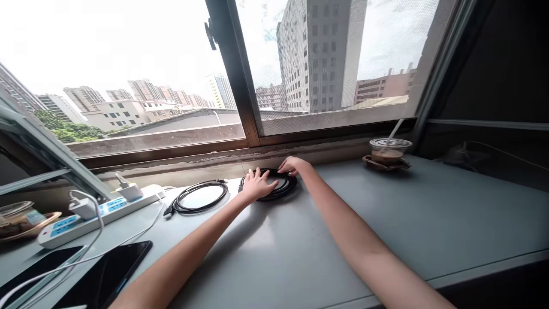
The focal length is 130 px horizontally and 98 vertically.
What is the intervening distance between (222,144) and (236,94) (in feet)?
0.971

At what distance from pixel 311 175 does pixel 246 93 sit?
38.0cm

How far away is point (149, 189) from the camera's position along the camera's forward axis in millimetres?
441

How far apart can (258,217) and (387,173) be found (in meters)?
0.441

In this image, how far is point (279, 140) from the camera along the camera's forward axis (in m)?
0.541

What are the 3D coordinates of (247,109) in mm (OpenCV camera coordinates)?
(-88, -198, 445)

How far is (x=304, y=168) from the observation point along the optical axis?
1.037 feet

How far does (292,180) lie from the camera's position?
39.8 centimetres

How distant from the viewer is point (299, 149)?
53.2 centimetres

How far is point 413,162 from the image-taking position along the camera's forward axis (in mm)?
484

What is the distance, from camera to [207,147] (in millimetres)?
608

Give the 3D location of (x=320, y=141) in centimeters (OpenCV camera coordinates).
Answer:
(18.7, -7.4, 54.0)

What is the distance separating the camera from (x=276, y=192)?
1.154 ft

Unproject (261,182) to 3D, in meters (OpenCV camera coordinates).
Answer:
(-0.033, 0.096, 0.359)

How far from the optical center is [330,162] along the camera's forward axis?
55.9 centimetres
